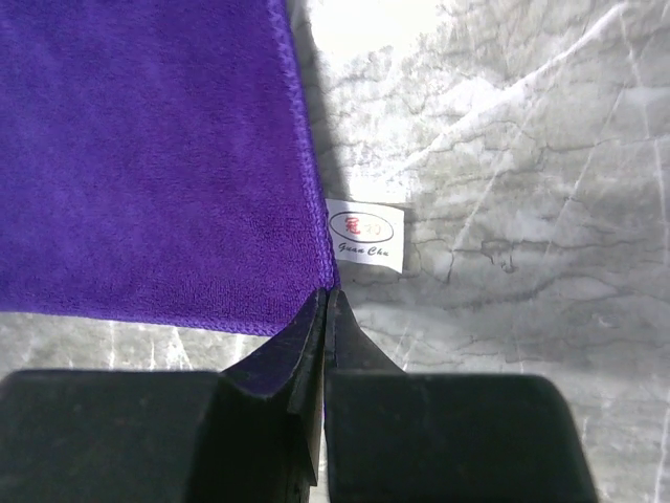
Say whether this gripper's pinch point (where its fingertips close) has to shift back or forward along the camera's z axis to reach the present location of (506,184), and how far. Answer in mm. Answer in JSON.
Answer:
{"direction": "back", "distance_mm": 27}

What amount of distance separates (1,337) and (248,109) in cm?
29.0

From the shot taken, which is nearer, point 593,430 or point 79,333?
point 593,430

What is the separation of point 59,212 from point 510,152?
0.20m

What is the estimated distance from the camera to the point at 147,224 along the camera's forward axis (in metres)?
0.18

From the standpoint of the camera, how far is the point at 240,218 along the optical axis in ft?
0.52

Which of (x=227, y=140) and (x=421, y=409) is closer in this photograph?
(x=421, y=409)

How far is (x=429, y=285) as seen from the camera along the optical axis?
14.5 cm

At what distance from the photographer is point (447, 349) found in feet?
0.50

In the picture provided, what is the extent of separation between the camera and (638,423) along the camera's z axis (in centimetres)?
13.6

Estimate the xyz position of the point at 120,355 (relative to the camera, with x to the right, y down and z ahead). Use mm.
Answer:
(-132, 63, 242)

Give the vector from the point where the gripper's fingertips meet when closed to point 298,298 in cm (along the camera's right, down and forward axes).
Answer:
(-1.2, 0.0, 0.9)

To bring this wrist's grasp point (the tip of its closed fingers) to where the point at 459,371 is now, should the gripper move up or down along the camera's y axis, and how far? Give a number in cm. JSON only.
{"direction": "down", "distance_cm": 2.8}

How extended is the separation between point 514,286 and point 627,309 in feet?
0.11

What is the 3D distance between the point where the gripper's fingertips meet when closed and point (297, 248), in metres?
0.02

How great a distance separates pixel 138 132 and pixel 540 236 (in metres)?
0.15

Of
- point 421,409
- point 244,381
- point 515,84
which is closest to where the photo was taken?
point 421,409

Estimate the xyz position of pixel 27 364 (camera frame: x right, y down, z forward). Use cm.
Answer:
(-23.0, 8.4, 29.7)

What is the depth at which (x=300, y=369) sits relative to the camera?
3.17 inches

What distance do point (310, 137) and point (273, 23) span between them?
36mm

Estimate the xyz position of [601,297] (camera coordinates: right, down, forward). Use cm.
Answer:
(7.9, 1.5, 12.4)

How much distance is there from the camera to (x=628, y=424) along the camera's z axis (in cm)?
13.7

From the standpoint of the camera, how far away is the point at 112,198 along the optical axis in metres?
0.18

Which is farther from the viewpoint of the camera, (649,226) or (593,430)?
(593,430)

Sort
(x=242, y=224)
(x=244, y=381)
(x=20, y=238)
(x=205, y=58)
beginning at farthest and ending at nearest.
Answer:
(x=20, y=238)
(x=242, y=224)
(x=205, y=58)
(x=244, y=381)

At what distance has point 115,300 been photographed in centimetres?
20.1
